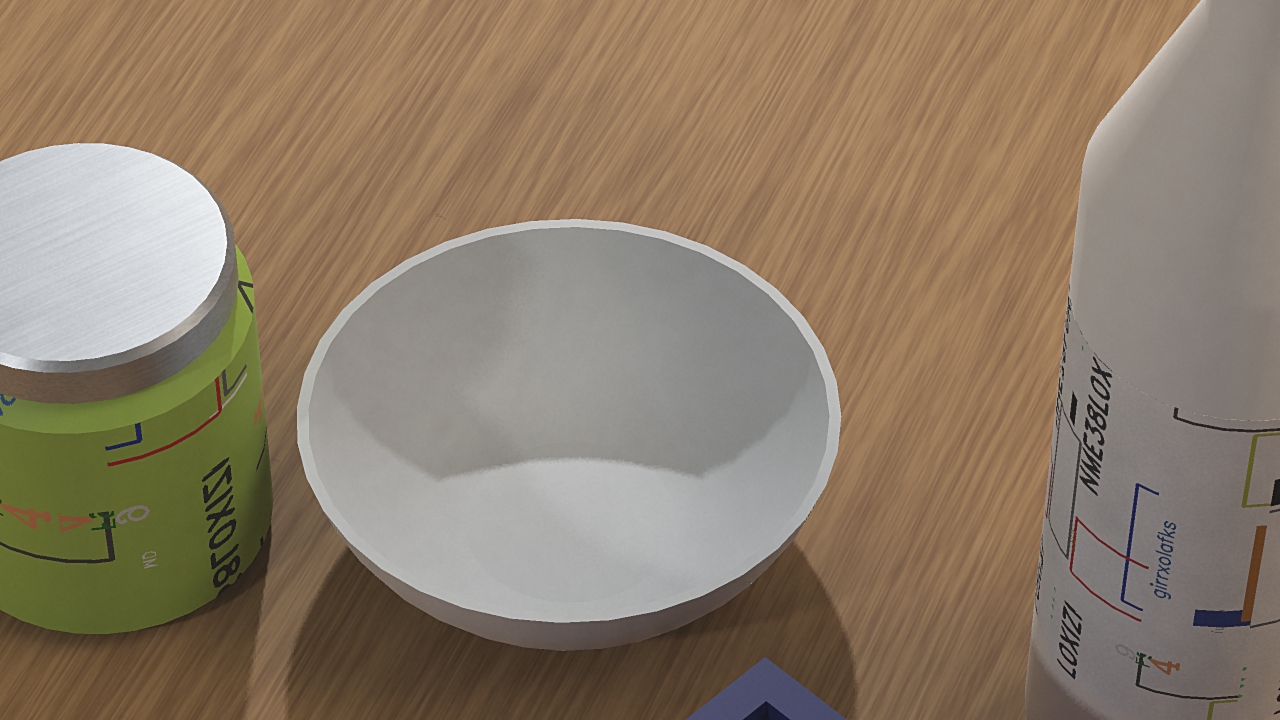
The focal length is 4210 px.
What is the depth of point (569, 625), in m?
1.026
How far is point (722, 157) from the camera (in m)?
1.201
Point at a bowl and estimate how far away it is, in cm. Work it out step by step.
Pixel: (568, 431)
Edges: (297, 435), (838, 435)
Apparent size = 838 - 297 = 541 px
Real size ≈ 13.7 cm
Depth = focal length · real size / apparent size = 4210 · 13.7 / 541 = 106.6 cm
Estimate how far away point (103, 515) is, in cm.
104.1
